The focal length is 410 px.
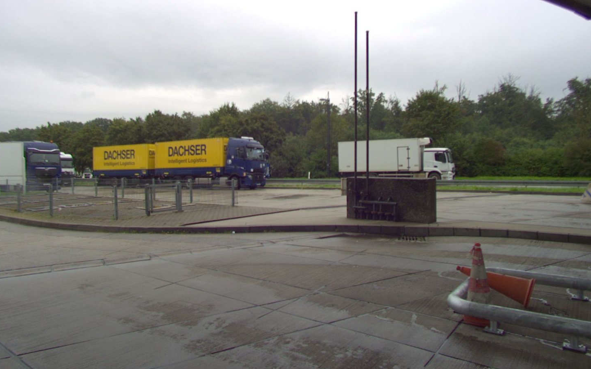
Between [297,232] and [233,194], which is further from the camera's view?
[233,194]

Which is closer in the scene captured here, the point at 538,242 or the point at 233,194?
the point at 538,242

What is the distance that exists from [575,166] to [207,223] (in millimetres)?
38990

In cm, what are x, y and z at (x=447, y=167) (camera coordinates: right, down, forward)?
(1275, -139, 3533)

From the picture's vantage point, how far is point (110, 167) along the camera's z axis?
1489 inches

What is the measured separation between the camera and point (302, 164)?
2097 inches

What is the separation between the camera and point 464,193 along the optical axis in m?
24.4

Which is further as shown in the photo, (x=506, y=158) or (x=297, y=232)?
(x=506, y=158)

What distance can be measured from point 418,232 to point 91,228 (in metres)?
7.88

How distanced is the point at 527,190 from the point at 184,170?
79.3 feet

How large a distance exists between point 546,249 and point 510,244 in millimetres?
549

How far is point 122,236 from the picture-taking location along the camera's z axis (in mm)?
9284

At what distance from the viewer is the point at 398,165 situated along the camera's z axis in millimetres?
36910

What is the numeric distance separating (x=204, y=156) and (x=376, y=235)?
24.7 m

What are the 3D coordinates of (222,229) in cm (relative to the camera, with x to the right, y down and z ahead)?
(-172, 101, 947)

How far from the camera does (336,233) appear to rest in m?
9.43

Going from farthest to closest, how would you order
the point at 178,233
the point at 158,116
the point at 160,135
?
the point at 158,116 → the point at 160,135 → the point at 178,233

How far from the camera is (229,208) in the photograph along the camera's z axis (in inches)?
557

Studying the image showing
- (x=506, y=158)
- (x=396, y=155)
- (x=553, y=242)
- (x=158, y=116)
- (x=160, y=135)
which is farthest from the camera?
(x=158, y=116)

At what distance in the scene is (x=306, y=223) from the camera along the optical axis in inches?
396

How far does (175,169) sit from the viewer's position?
1331 inches

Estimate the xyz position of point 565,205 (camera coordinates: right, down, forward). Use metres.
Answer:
(10.29, 0.77, 16.43)

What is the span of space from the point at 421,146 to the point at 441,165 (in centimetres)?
232
